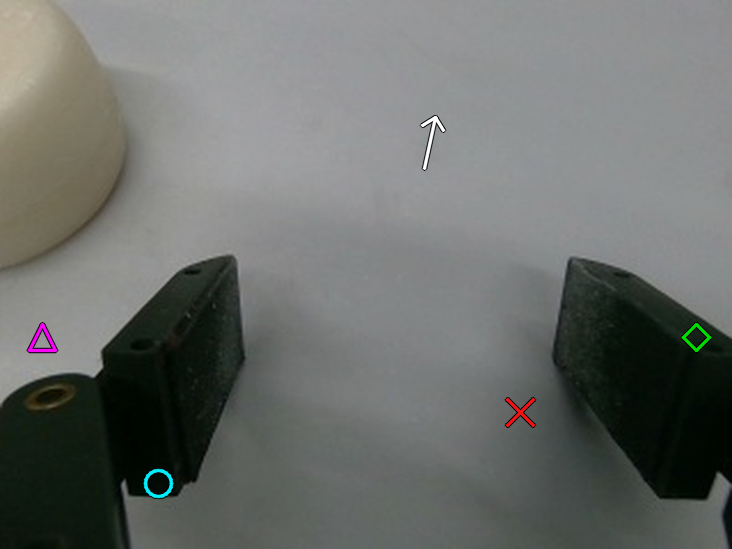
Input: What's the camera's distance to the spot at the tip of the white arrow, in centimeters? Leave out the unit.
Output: 13.9
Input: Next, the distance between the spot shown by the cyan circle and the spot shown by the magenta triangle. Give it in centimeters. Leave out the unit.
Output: 5.9
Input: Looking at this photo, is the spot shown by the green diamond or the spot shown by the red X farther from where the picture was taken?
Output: spot shown by the red X
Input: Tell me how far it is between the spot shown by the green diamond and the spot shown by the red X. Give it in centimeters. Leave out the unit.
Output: 4.4
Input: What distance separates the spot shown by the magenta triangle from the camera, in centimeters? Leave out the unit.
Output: 10.5
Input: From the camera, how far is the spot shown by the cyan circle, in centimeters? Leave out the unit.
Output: 6.6
